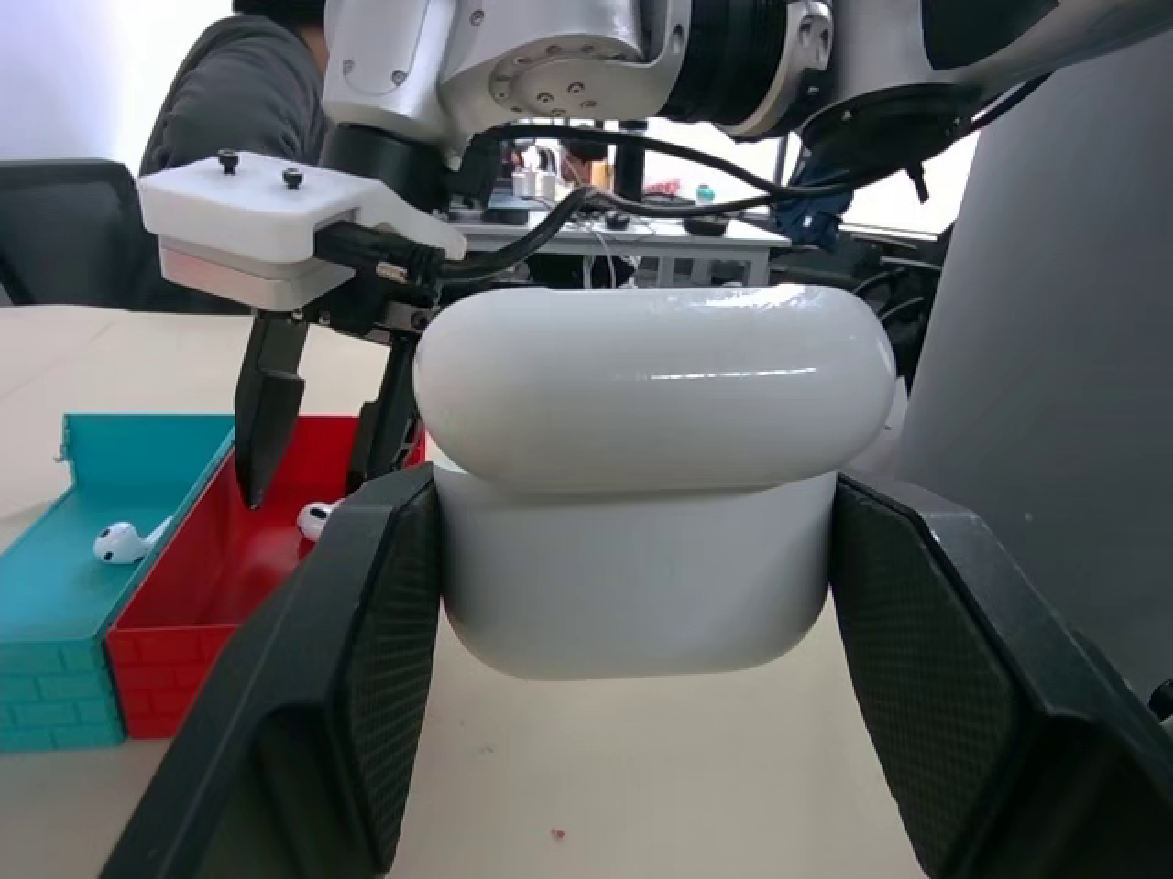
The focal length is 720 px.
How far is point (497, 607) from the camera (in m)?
0.090
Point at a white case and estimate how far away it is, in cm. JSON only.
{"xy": [646, 469], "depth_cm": 7.9}
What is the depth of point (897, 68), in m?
0.260
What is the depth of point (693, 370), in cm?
7.6
